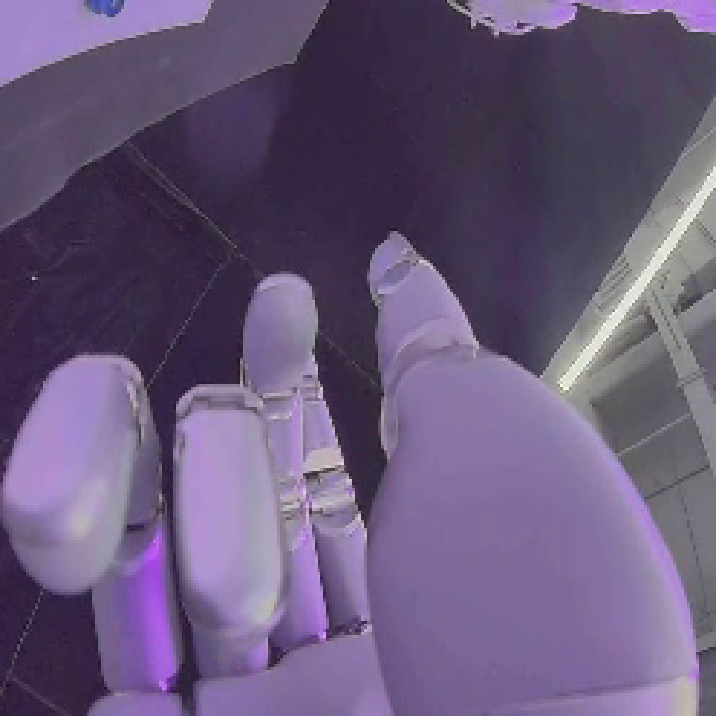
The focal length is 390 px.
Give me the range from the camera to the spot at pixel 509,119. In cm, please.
about 101.9 cm
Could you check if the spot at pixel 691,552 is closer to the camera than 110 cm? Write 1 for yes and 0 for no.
0
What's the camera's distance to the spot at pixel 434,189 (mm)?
about 1069 mm
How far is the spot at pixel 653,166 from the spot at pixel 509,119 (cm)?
about 66.3 cm
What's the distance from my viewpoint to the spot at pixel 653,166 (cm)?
about 113.4 cm
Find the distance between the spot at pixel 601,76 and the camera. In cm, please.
about 99.3 cm
